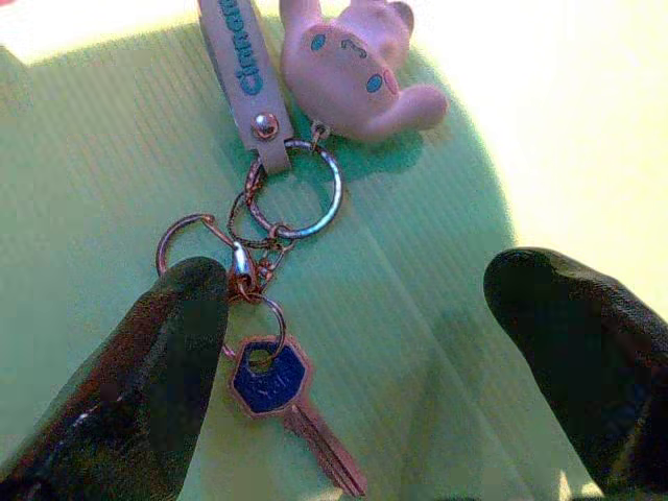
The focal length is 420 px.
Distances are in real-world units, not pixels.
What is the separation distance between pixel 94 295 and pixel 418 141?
0.096m

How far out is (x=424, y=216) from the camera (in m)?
0.118

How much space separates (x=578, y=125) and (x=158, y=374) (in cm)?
13.2

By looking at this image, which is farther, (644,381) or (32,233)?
(32,233)

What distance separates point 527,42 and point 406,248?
0.078m

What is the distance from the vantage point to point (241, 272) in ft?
0.352

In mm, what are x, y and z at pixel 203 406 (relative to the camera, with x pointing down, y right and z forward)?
(31, -26, 83)

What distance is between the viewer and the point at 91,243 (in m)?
0.109

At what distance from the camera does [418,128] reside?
108 millimetres

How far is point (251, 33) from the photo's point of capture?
0.105 meters

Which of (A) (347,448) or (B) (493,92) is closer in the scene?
(A) (347,448)

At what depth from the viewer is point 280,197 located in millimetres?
115

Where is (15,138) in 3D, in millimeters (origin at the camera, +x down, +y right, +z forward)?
(-29, -86, 113)

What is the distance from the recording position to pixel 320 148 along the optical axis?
112 mm

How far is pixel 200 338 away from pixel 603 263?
109mm

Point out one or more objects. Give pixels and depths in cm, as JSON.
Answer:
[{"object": "keys", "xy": [273, 314], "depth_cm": 10.9}, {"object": "green table", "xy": [439, 344], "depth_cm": 11.1}, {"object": "small plush charm", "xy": [355, 68], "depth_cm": 9.8}]

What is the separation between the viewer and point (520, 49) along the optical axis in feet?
0.428

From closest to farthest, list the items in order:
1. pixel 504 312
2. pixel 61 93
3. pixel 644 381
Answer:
pixel 644 381 → pixel 504 312 → pixel 61 93
